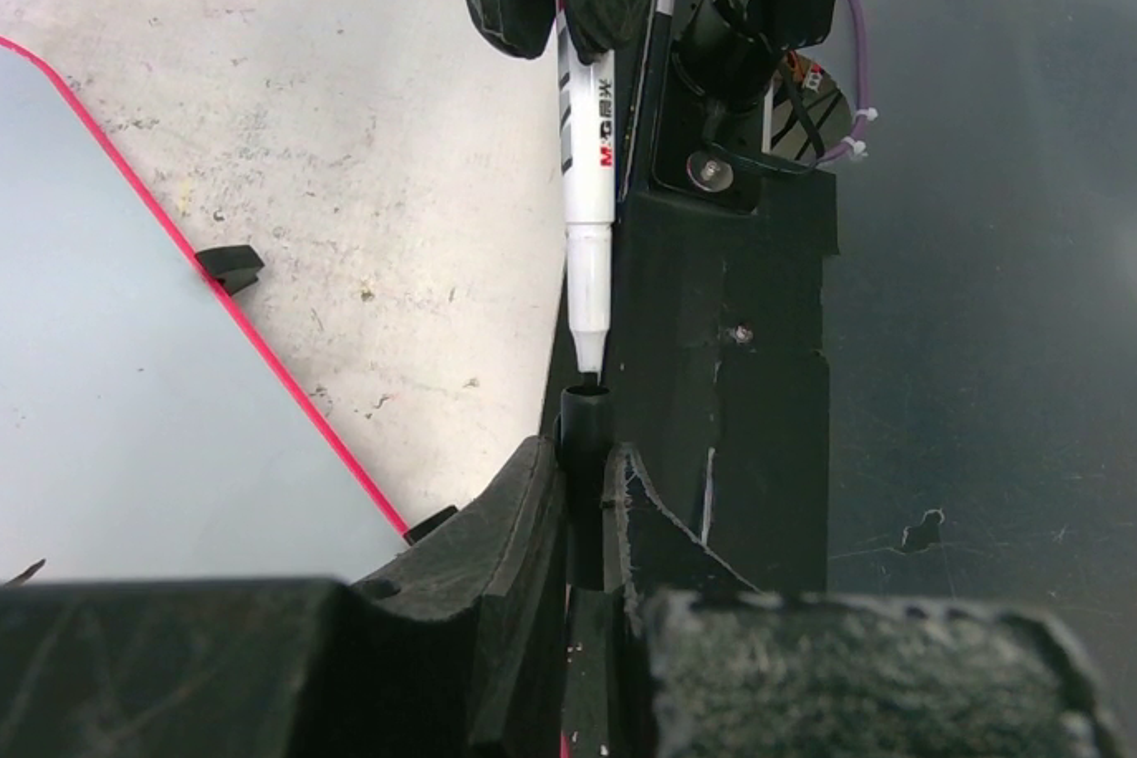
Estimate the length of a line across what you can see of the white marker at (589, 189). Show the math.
True span ~ 5.6 cm
Edge pixels: (585, 64), (596, 373)
Span in the image = sqrt((596 - 585)**2 + (373 - 64)**2) = 309 px
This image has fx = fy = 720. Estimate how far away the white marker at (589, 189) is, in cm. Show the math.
Distance = focal length * true span / span in the image = 720 * 5.6 / 309 = 13.0 cm
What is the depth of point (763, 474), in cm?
38.6
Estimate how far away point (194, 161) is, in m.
0.361
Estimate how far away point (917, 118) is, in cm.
51.7
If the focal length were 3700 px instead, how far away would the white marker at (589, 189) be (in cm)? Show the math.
Distance = focal length * true span / span in the image = 3700 * 5.6 / 309 = 67.1 cm
